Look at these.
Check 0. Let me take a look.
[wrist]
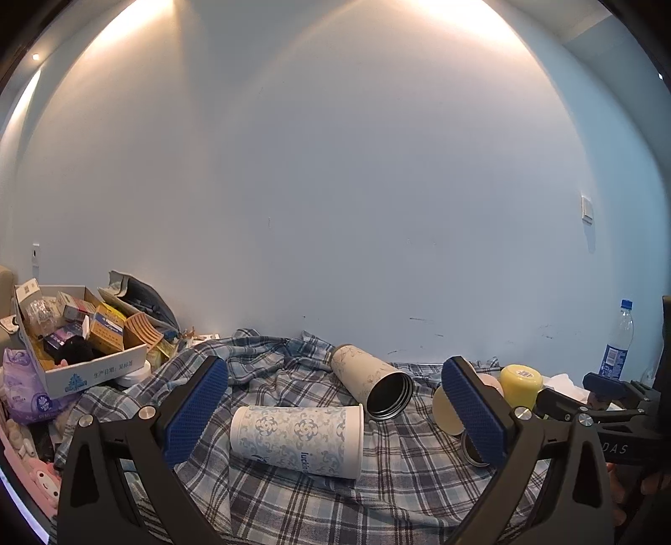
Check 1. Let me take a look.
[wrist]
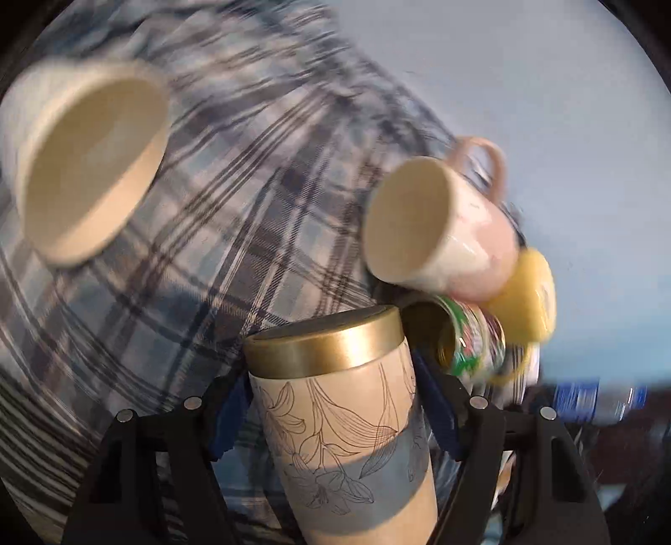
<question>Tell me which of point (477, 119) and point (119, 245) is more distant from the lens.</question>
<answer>point (477, 119)</answer>
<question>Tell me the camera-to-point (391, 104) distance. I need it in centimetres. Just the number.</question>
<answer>25.1</answer>
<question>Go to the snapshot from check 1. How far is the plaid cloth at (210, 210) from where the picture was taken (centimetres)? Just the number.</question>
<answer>13.6</answer>
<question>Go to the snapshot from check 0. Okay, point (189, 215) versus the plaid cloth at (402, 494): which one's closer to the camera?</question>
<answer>plaid cloth at (402, 494)</answer>
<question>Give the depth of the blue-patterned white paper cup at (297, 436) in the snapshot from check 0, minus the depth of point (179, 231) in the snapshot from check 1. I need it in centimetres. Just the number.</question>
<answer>8.8</answer>
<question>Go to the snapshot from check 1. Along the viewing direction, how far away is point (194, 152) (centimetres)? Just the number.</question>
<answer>13.4</answer>
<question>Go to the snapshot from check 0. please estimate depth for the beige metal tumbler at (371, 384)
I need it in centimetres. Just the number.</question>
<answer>34.0</answer>
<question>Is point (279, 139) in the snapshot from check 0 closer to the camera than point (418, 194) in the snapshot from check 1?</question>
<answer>no</answer>
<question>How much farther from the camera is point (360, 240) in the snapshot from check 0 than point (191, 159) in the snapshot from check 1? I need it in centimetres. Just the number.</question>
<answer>42.5</answer>
